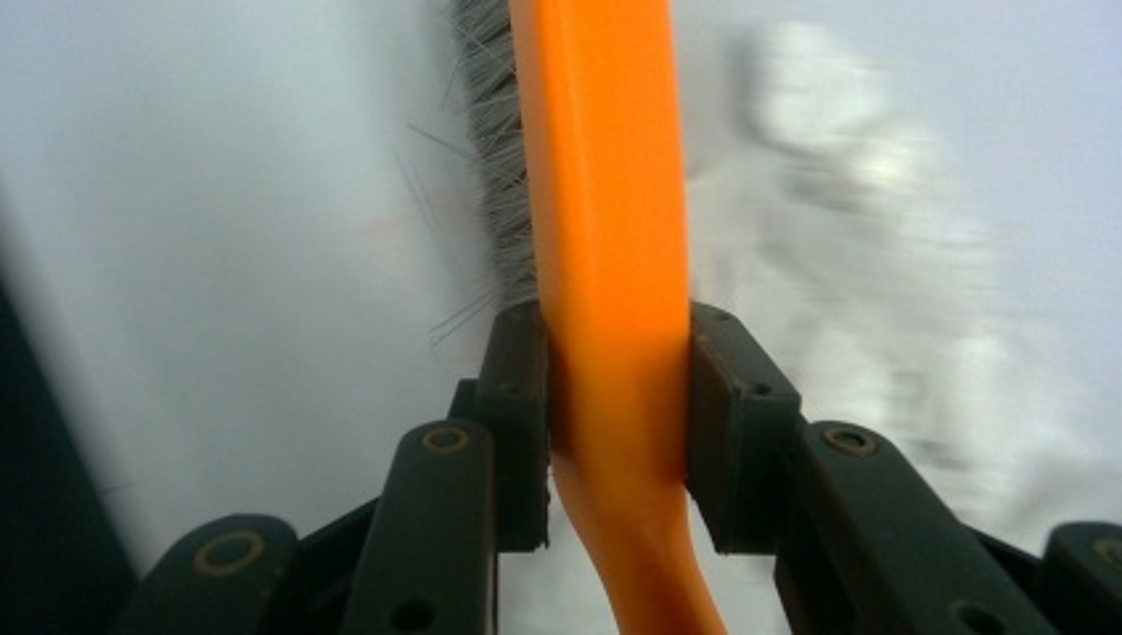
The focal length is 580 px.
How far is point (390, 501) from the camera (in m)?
0.060
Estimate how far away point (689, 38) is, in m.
0.166
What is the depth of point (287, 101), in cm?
15.2
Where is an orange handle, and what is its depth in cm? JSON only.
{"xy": [596, 93], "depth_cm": 8.2}
